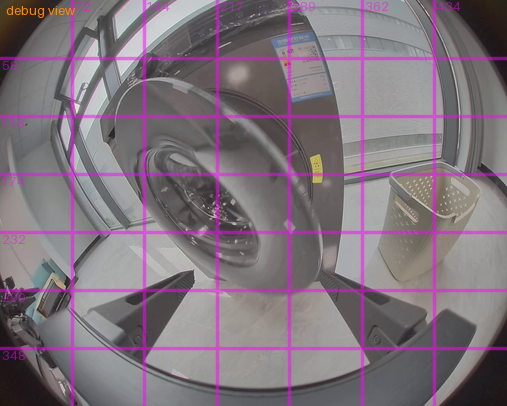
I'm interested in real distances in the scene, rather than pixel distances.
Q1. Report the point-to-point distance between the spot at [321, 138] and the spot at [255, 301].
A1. 609 mm

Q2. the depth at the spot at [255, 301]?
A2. 500 mm

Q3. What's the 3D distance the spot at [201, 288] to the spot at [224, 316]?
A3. 214 mm

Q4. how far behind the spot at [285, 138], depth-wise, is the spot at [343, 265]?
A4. 276 mm

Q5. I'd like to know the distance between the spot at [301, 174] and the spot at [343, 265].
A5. 502 mm

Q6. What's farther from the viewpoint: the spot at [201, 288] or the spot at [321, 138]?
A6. the spot at [201, 288]

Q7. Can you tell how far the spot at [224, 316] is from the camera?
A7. 472 mm

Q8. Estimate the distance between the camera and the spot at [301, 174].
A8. 247 mm

